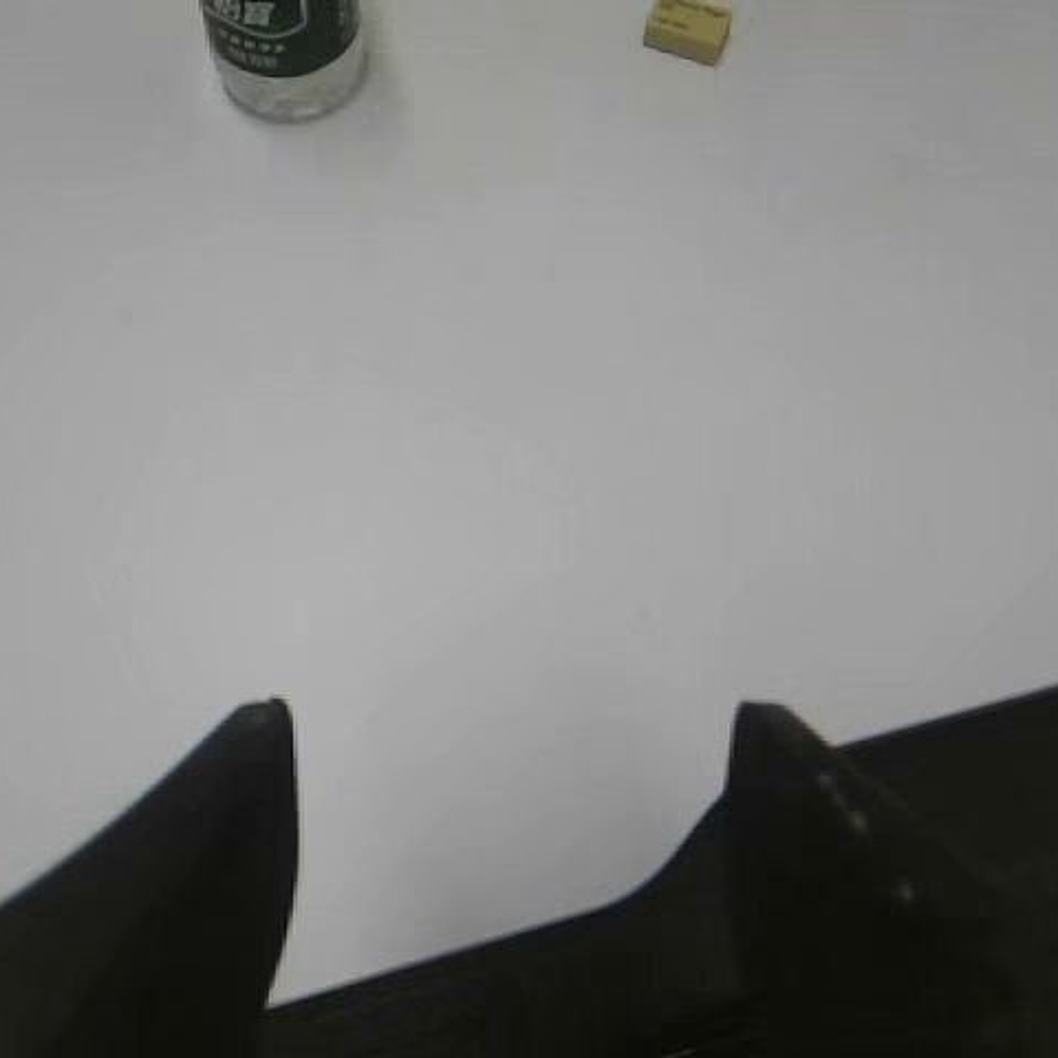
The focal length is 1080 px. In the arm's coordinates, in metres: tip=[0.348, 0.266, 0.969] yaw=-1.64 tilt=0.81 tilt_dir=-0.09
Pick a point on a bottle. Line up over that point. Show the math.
Bottle: at (292, 56)
Going straight down, the gripper lands at: (474, 927)
Offset right in the picture ≈ -0.071 m
Offset up in the picture ≈ 0.292 m
Picture right, in the arm's axes = (cos(yaw), sin(yaw)) = (cos(-1.64), sin(-1.64)) = (-0.069, -0.998)
Picture up, in the arm's axes = (-sin(yaw), cos(yaw)) = (0.998, -0.069)
Move = offset right × picture right + offset up × picture up = -0.071 × (-0.069, -0.998) + 0.292 × (0.998, -0.069) = (0.296, 0.051) m
Goal = tip + move = (0.348, 0.266) + (0.296, 0.051) = (0.644, 0.317) m
Length of the move = √(0.296² + 0.051²) = 0.300 m
Lined up before the move (within 0.02 m)? 0.300 ≥ 0.02, so no
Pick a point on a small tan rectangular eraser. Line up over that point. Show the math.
Small tan rectangular eraser: at (693, 42)
Going straight down, the gripper lands at: (474, 927)
Offset right in the picture ≈ 0.082 m
Offset up in the picture ≈ 0.331 m
Picture right, in the arm's axes = (cos(yaw), sin(yaw)) = (cos(-1.64), sin(-1.64)) = (-0.069, -0.998)
Picture up, in the arm's axes = (-sin(yaw), cos(yaw)) = (0.998, -0.069)
Move = offset right × picture right + offset up × picture up = 0.082 × (-0.069, -0.998) + 0.331 × (0.998, -0.069) = (0.325, -0.105) m
Goal = tip + move = (0.348, 0.266) + (0.325, -0.105) = (0.673, 0.161) m
Length of the move = √(0.325² + (-0.105)²) = 0.342 m
Lined up before the move (within 0.02 m)? 0.342 ≥ 0.02, so no
